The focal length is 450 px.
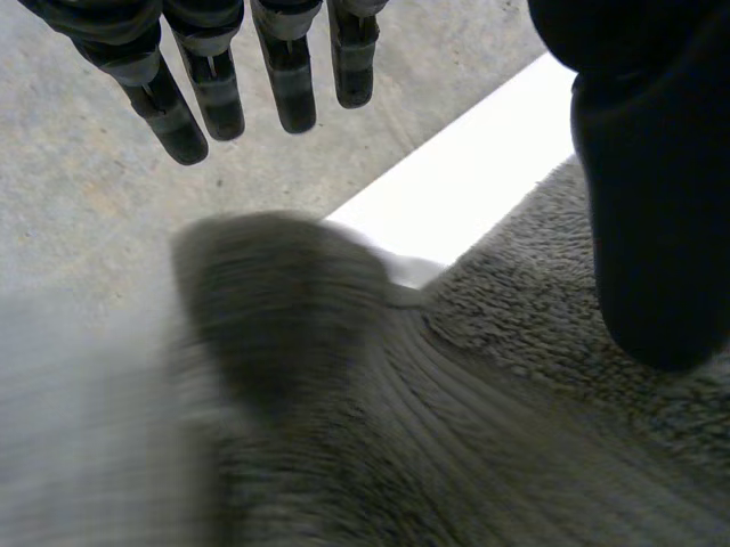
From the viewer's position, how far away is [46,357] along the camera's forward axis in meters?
0.45

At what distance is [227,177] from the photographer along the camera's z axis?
1.584ft

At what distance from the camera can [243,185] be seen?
490mm

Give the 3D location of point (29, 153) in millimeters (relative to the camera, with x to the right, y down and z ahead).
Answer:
(-320, -118, 421)

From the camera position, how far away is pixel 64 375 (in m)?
0.46

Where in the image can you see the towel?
(548, 376)

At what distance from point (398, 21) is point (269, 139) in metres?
0.21

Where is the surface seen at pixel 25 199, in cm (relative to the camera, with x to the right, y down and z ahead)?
(-32.8, -7.4, 42.7)

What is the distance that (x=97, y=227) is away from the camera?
450 mm

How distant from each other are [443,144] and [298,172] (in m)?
0.16

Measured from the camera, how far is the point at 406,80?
0.53 metres

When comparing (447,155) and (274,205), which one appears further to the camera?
(274,205)

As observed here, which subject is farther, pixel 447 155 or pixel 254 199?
pixel 254 199

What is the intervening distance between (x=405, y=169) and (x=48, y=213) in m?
0.36

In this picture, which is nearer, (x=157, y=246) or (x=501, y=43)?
(x=157, y=246)

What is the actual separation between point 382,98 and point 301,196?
15.1cm

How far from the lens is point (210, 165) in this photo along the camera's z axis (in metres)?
0.47

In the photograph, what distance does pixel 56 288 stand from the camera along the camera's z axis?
0.45 meters
